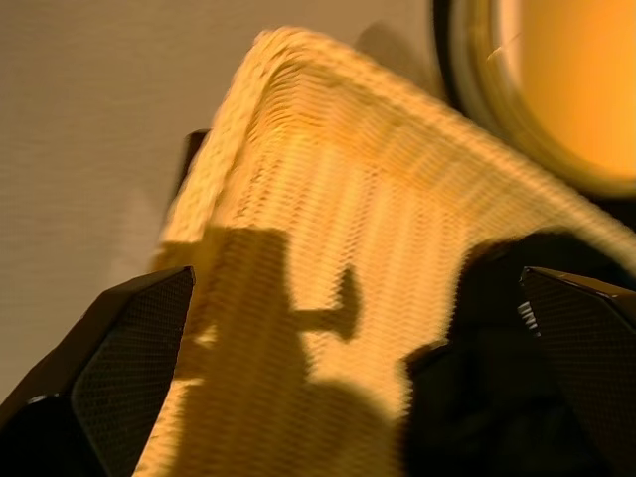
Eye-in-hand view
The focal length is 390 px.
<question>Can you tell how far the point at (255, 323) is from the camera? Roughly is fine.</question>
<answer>Close to 246mm.</answer>
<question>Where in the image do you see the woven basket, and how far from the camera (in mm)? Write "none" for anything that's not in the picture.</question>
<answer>(328, 200), 272mm</answer>
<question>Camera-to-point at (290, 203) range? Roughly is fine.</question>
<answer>It's about 264mm away.</answer>
